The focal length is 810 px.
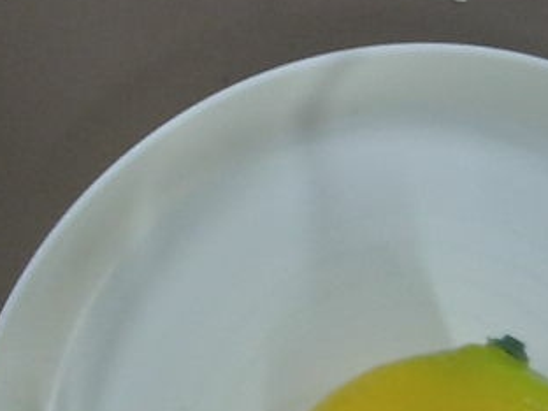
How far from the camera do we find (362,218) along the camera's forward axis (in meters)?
0.188

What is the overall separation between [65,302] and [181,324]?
1.01 inches

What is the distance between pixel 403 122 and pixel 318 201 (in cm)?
2.7

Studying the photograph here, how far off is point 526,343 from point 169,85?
0.337 feet

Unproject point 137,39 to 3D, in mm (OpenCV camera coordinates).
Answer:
(-32, -39, 193)

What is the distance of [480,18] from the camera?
0.193 metres

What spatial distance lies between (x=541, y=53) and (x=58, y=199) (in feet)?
0.393

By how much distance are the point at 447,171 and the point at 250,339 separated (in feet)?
0.195

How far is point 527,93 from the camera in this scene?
18.1cm

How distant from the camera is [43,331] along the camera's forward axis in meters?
0.182

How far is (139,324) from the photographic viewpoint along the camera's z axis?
186mm

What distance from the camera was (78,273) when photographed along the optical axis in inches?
7.17

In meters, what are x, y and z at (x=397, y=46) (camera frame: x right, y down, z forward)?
(0.028, -0.035, 0.179)

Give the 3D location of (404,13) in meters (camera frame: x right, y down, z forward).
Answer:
(0.032, -0.046, 0.193)

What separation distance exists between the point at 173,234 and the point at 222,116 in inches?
1.13

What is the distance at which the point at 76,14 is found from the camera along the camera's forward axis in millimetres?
193

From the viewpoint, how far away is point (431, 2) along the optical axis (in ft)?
0.632

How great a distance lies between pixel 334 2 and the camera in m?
0.193
